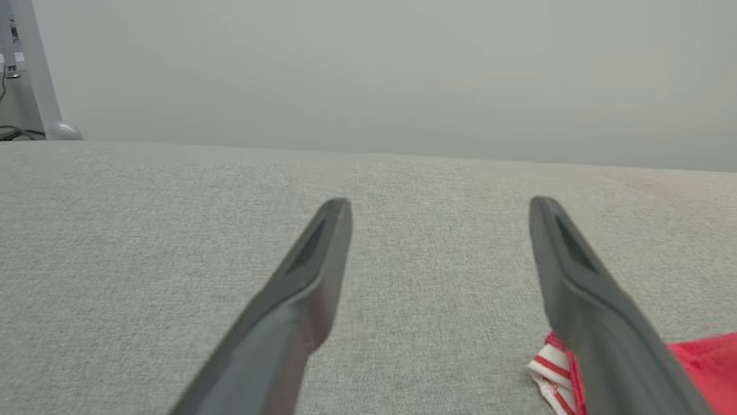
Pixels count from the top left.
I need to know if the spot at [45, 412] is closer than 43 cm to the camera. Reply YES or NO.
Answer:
YES
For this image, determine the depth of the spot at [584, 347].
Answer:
7.5 cm
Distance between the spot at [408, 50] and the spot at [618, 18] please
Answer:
29.5 cm
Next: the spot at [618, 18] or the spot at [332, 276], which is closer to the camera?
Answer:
the spot at [332, 276]
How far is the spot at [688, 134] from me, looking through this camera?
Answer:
67.1 cm
